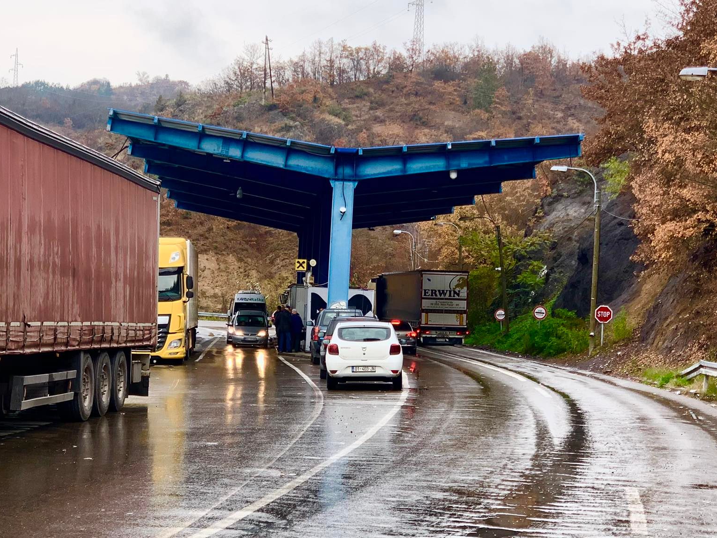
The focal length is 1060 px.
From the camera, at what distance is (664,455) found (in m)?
13.2

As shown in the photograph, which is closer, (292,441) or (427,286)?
(292,441)

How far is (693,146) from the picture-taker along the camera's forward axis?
98.3ft

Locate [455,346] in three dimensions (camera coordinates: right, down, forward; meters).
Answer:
(5.36, 4.28, 58.75)

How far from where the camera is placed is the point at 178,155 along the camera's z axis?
46093 millimetres

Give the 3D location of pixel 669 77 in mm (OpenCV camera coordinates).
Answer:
(9540, -5863, 32634)

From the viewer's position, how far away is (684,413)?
2028 cm

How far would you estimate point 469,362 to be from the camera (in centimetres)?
3936

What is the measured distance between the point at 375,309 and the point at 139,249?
3835cm

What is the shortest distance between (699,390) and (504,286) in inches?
1232

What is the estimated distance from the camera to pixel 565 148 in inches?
1657

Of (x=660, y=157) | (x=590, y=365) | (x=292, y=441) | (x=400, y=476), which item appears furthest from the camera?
(x=590, y=365)

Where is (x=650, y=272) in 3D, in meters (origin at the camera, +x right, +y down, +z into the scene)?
(11.01, 0.13, 40.19)

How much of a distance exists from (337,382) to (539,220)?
49456 mm

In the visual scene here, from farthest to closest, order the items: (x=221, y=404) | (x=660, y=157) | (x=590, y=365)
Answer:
(x=590, y=365)
(x=660, y=157)
(x=221, y=404)

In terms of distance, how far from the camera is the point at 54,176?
14199mm

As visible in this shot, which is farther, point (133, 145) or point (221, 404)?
point (133, 145)

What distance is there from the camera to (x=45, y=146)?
13832mm

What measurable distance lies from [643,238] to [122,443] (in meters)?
30.9

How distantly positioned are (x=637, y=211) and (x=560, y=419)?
67.0 feet

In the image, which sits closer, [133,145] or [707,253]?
[707,253]

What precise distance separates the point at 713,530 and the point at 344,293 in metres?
35.7

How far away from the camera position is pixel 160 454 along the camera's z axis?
1226 cm
